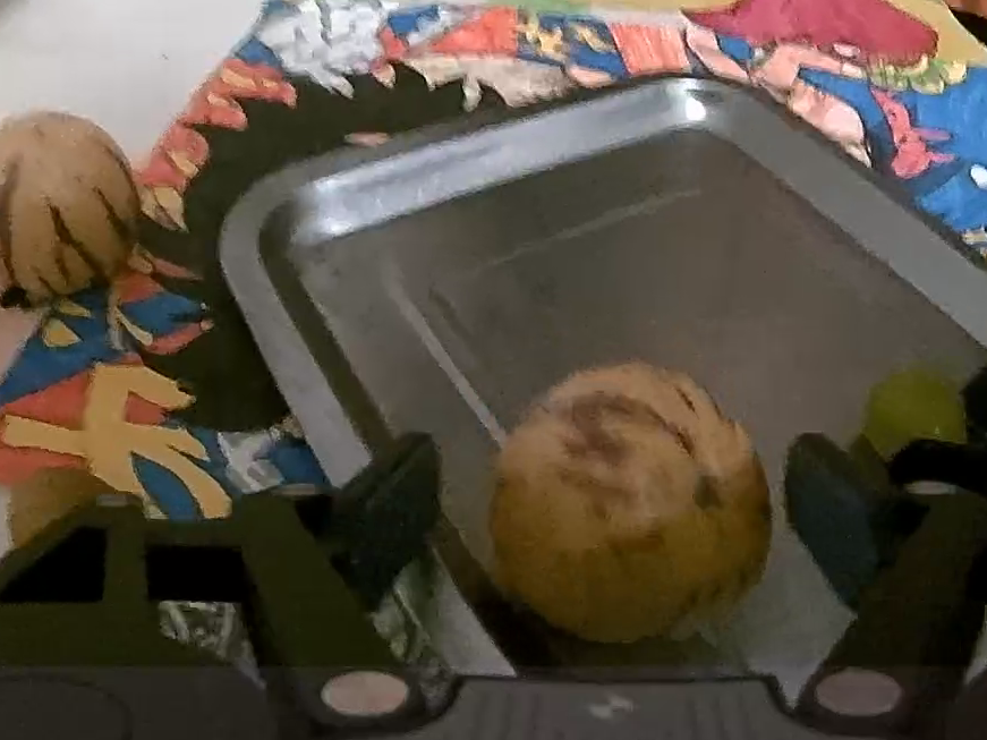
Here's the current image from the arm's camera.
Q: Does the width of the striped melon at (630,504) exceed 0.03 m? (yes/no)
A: yes
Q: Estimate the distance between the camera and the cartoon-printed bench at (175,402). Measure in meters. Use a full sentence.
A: The estimated depth of the cartoon-printed bench at (175,402) from the camera is 0.183 m.
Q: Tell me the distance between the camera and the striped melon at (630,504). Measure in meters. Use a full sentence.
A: In this image, the depth of the striped melon at (630,504) is roughly 0.135 m.
